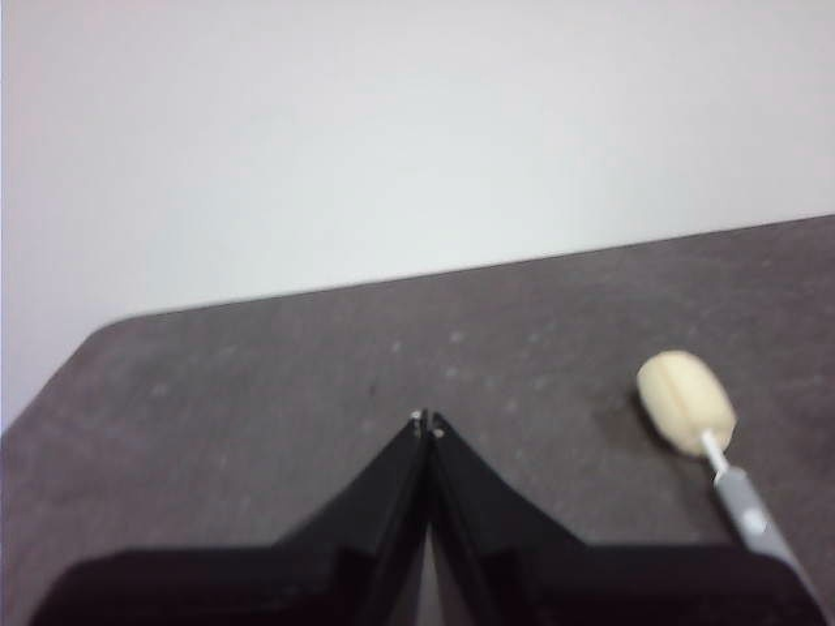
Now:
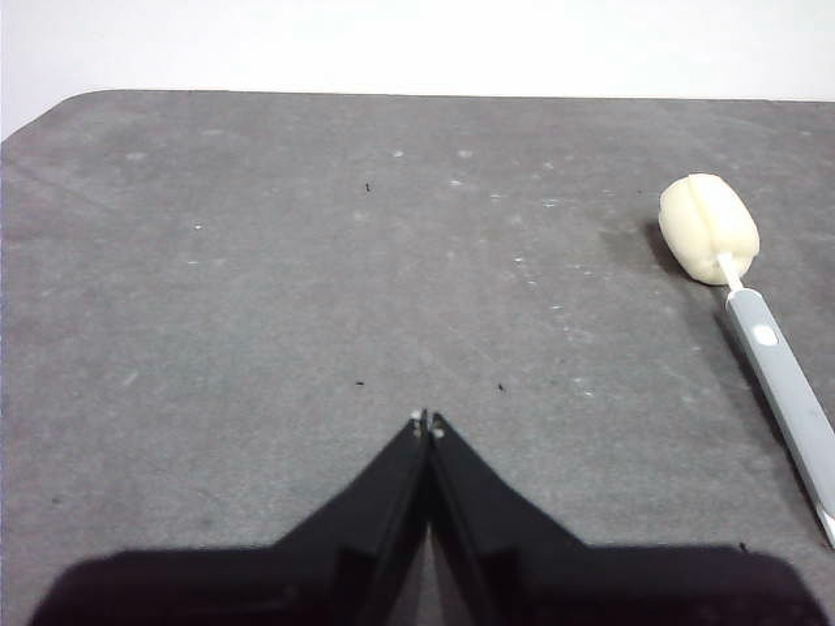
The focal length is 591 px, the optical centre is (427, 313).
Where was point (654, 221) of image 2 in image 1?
[638, 388]
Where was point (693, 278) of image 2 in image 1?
[682, 455]
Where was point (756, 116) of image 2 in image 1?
[718, 252]
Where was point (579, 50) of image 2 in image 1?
[545, 219]
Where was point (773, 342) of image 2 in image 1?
[762, 530]
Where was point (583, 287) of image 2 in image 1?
[582, 478]
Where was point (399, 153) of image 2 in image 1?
[397, 346]
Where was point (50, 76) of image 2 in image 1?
[77, 312]
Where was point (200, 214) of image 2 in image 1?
[224, 447]
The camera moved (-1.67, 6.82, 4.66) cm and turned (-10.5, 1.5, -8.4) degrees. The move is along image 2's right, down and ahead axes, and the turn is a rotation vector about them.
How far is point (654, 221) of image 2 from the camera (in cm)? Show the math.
Same point in image 1: (638, 388)
Lens distortion: small
With the camera's turn undone = (638, 388) rotated by (10.5, -1.5, 8.4) degrees = (613, 308)
Parallax in y = 308 - 221 = 87 px
Pixels from centre = 308 - 313 = -5 px
Depth = (focal length * move down - pixels from centre * move ahead) / parallax = (591 * 6.82 - (-5) * 4.66) / 87 = (4030.62 - (-23.3)) / 87 = 4053.92 / 87 = 46.6 cm
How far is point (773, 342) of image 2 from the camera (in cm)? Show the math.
Same point in image 1: (762, 530)
Lens distortion: small
With the camera's turn undone = (762, 530) rotated by (10.5, -1.5, 8.4) degrees = (699, 453)
Parallax in y = 453 - 342 = 111 px
Pixels from centre = 453 - 313 = 140 px
Depth = (focal length * move down - pixels from centre * move ahead) / parallax = (591 * 6.82 - 140 * 4.66) / 111 = (4030.62 - 652.4) / 111 = 3378.22 / 111 = 30.4 cm
